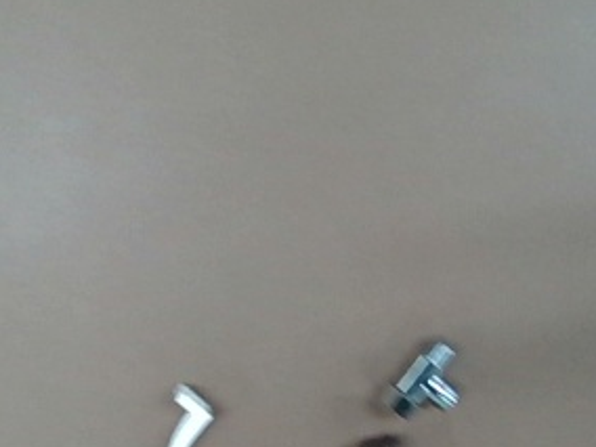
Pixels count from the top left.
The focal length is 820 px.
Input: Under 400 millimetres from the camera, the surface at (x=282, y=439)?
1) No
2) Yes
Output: 1
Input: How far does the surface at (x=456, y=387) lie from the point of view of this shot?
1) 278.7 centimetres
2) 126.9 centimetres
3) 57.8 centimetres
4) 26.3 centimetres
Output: 3
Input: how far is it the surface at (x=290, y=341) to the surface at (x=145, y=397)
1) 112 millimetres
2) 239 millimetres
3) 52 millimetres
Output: 1
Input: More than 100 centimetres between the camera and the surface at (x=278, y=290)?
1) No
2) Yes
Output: 1
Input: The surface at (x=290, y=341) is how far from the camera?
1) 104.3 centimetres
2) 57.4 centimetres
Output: 2
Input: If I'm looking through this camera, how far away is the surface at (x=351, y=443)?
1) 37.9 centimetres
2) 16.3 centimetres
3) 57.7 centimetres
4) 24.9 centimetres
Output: 3
